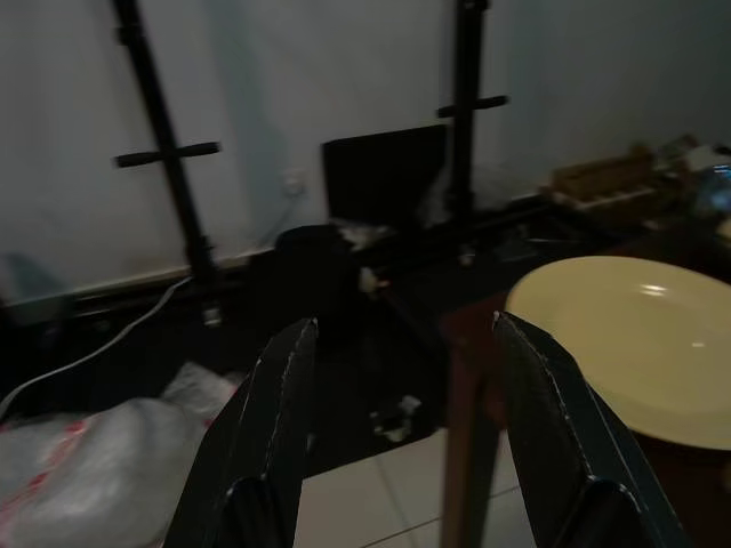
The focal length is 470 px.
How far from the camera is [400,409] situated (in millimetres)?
1072

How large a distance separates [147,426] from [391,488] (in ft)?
1.618

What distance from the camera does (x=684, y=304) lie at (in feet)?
1.350

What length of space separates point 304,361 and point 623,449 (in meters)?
0.061

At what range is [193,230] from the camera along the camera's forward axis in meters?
1.317

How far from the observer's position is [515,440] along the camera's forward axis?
0.291 feet

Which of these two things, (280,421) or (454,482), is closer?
(280,421)

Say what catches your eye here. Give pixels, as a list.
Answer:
- yellow plate [635,344]

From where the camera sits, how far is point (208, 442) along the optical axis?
0.247 feet

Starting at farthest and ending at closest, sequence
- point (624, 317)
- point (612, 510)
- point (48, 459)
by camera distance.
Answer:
point (48, 459) > point (624, 317) > point (612, 510)

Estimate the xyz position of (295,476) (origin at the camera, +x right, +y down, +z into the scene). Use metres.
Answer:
(-0.014, 0.036, 0.085)

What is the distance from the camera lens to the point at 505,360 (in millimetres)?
106

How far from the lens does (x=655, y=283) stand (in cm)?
43.0

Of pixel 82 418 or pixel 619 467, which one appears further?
pixel 82 418

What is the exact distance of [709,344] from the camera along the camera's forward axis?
1.237 feet

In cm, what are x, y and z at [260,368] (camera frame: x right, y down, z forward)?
(-2.1, 1.8, 8.8)

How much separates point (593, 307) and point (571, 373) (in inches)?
14.53

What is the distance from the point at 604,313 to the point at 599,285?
0.107 ft
